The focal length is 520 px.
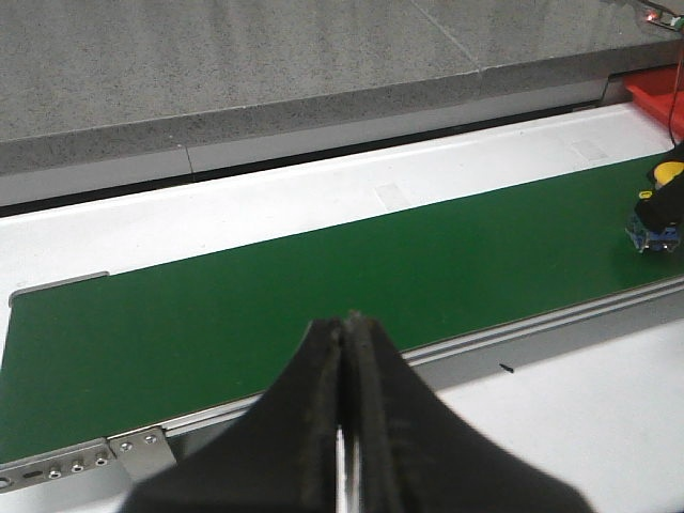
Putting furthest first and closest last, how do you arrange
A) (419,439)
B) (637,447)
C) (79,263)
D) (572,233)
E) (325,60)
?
(325,60) > (79,263) > (572,233) > (637,447) > (419,439)

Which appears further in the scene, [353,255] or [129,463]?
[353,255]

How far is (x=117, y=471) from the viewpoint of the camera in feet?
1.305

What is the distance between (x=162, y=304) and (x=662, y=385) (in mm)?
420

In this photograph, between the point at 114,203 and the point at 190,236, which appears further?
the point at 114,203

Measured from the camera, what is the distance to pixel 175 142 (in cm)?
60.2

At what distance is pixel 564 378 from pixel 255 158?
1.394ft

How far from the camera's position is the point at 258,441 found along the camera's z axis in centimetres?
7.0

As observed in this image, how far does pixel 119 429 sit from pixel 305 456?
0.335 meters

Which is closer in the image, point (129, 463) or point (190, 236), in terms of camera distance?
point (129, 463)

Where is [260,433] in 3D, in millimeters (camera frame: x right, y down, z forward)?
(-11, 28, 72)

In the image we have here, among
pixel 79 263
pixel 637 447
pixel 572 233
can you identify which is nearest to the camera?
pixel 637 447

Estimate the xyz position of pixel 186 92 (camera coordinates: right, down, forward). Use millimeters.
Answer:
(-183, -165, 617)

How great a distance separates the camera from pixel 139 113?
0.583m

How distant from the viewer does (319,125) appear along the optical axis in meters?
0.639

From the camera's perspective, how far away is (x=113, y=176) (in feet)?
2.040

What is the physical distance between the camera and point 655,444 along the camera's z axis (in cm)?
40.7

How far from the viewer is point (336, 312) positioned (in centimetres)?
41.8

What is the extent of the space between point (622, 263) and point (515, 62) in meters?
0.322

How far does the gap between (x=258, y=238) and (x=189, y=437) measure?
0.225 metres

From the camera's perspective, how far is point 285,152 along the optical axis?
666mm

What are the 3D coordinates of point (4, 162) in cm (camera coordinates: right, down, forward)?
(-36.0, -7.4, 56.3)

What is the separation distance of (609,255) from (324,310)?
25.0 centimetres
